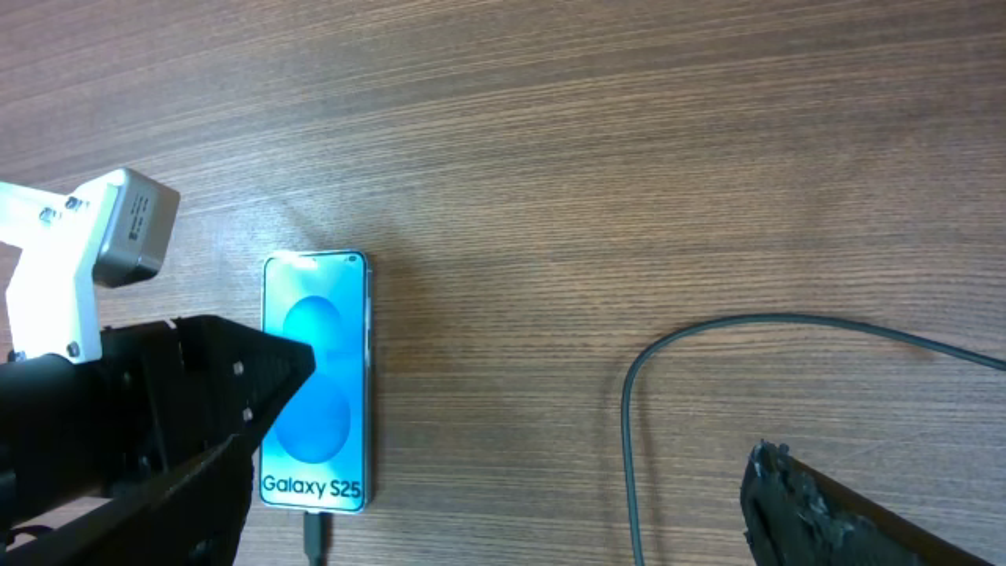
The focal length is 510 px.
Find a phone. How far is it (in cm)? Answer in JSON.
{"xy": [316, 283], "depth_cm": 29.6}
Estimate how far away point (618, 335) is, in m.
0.263
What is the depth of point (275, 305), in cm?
30.2
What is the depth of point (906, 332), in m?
0.235
